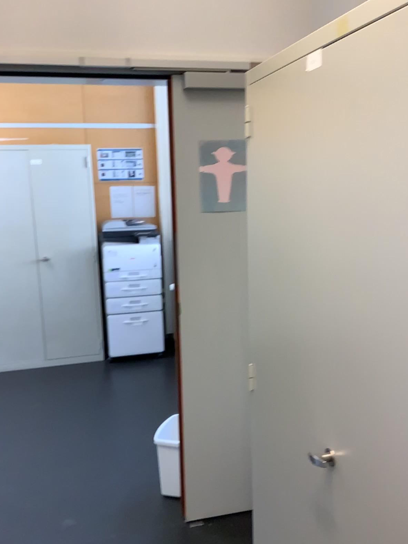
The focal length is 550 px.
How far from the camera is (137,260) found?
482 cm

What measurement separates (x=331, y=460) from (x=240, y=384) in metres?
1.37

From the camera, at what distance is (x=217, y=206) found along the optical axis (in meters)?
2.40

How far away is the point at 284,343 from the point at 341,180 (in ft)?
1.65

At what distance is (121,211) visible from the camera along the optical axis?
16.1 feet

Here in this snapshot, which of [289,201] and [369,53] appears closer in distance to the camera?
[369,53]

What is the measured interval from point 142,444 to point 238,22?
2.39 metres

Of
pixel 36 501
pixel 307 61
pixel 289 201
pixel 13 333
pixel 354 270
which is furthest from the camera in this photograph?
pixel 13 333

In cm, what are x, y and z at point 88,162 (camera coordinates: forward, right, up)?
(470, -98, 93)

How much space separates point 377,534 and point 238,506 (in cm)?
172

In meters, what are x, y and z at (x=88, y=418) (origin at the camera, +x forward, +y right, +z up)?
(3.76, -0.79, -1.00)

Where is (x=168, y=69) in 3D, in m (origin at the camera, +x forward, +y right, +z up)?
(2.23, -0.14, 0.81)

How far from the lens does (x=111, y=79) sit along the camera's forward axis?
221 centimetres

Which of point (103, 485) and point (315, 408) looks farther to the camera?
point (103, 485)

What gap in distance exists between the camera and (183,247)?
2362 millimetres

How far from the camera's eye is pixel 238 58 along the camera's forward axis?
90.0 inches

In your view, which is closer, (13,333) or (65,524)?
(65,524)

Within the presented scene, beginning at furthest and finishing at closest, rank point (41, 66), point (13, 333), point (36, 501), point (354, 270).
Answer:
point (13, 333)
point (36, 501)
point (41, 66)
point (354, 270)

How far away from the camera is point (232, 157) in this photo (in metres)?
2.40

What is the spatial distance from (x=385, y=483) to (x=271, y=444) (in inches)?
28.7

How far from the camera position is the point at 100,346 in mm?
4928

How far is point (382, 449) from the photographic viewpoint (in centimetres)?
103

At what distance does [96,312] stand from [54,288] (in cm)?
41
